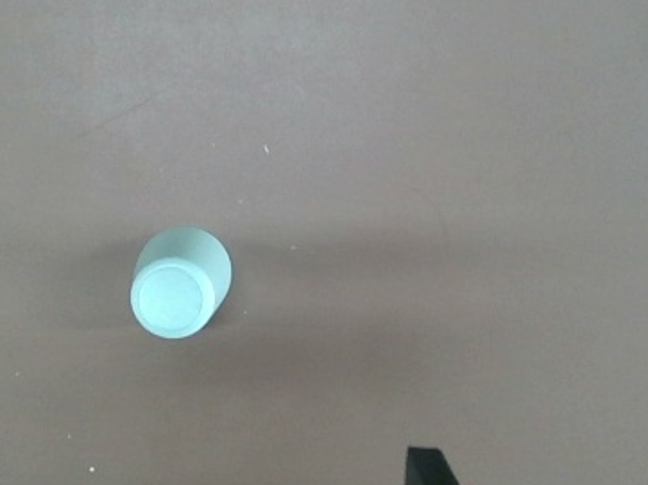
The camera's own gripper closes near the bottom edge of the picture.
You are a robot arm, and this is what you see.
[request] Along the viewing direction, how far away is the light blue cup at x=181, y=281?
A: 0.71 meters B: 0.29 meters C: 0.46 meters
[reply] C
[request] Need the left-right offset of the light blue cup at x=181, y=281 wrt the fingertips.
A: 0.03 meters right B: 0.03 meters left
[reply] B
